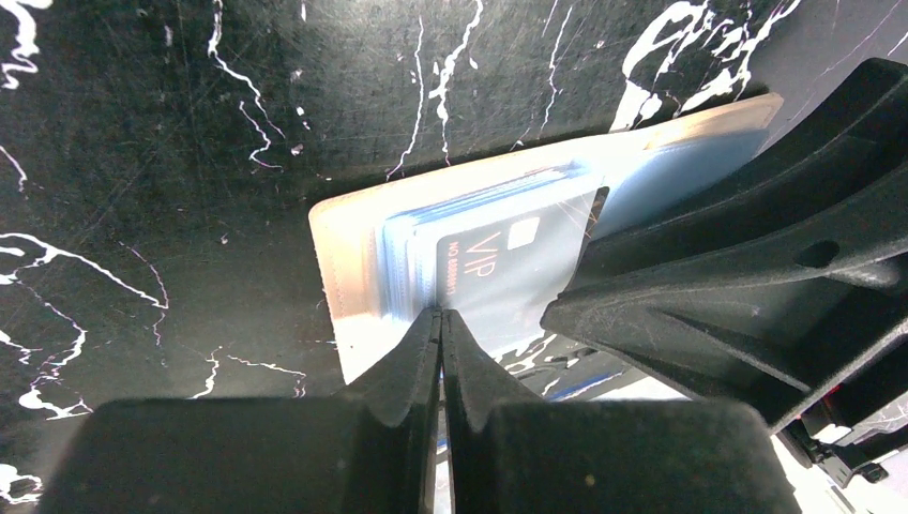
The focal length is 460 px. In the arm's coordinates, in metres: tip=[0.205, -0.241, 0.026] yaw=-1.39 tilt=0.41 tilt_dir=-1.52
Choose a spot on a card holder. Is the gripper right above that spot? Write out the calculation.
Card holder: pixel (346, 257)
Going straight down, the gripper lands at: (421, 283)
Error right in the picture ≈ -0.022 m
Error up in the picture ≈ 0.030 m
Picture right, in the arm's axes = (cos(yaw), sin(yaw)) = (cos(-1.39), sin(-1.39)) = (0.180, -0.984)
Picture up, in the arm's axes = (-sin(yaw), cos(yaw)) = (0.984, 0.180)
Move = error right × picture right + error up × picture up = -0.022 × (0.180, -0.984) + 0.030 × (0.984, 0.180) = (0.026, 0.027) m
Target = tip + move = (0.205, -0.241) + (0.026, 0.027) = (0.231, -0.214) m
Distance to move = √(0.026² + 0.027²) = 0.037 m
Lined up (within 0.02 m)? 0.037 ≥ 0.02, so no
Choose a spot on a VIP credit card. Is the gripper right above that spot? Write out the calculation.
VIP credit card: pixel (487, 268)
Going straight down, the gripper lands at: (421, 283)
Error right in the picture ≈ 0.017 m
Error up in the picture ≈ 0.016 m
Picture right, in the arm's axes = (cos(yaw), sin(yaw)) = (cos(-1.39), sin(-1.39)) = (0.180, -0.984)
Picture up, in the arm's axes = (-sin(yaw), cos(yaw)) = (0.984, 0.180)
Move = error right × picture right + error up × picture up = 0.017 × (0.180, -0.984) + 0.016 × (0.984, 0.180) = (0.019, -0.014) m
Target = tip + move = (0.205, -0.241) + (0.019, -0.014) = (0.224, -0.255) m
Distance to move = √(0.019² + (-0.014)²) = 0.024 m
Lined up (within 0.02 m)? 0.024 ≥ 0.02, so no
